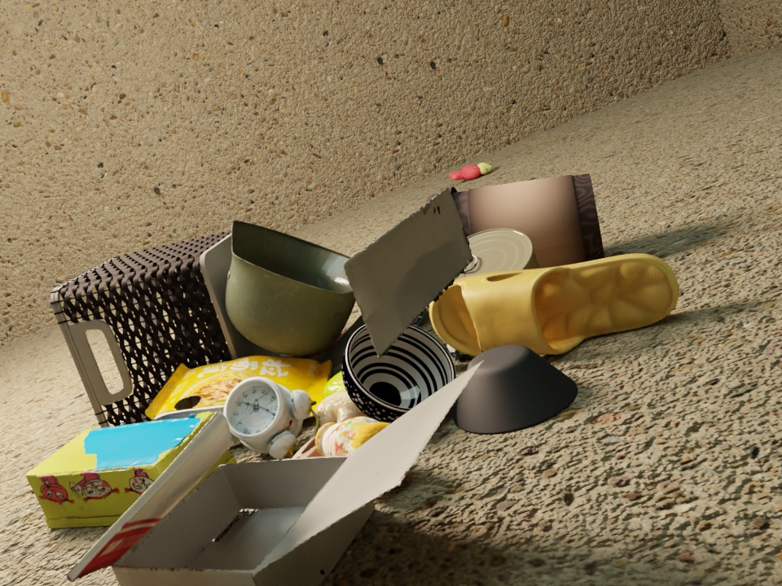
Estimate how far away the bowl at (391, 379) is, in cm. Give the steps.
Opposite edges: (341, 371), (456, 371)
Actual size ≈ 12.3 cm
Size in the image = 456 - 341 = 115 px
Focal length ≈ 750 px
Depth = focal length · actual size / size in the image = 750 · 12.3 / 115 = 80.2 cm
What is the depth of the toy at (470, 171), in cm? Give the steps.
Opposite edges: (449, 177), (492, 166)
Actual size ≈ 14.4 cm
Size in the image = √((492 - 449)² + (177 - 166)²) = 44 px
Depth = focal length · actual size / size in the image = 750 · 14.4 / 44 = 245.5 cm
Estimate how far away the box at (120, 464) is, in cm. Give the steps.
Opposite edges: (54, 529), (213, 412)
Actual size ≈ 23.0 cm
Size in the image = √((213 - 54)² + (529 - 412)²) = 197 px
Depth = focal length · actual size / size in the image = 750 · 23.0 / 197 = 87.6 cm
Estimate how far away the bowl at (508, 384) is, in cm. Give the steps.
Opposite edges: (460, 394), (577, 394)
Actual size ≈ 11.6 cm
Size in the image = 577 - 460 = 117 px
Depth = focal length · actual size / size in the image = 750 · 11.6 / 117 = 74.4 cm
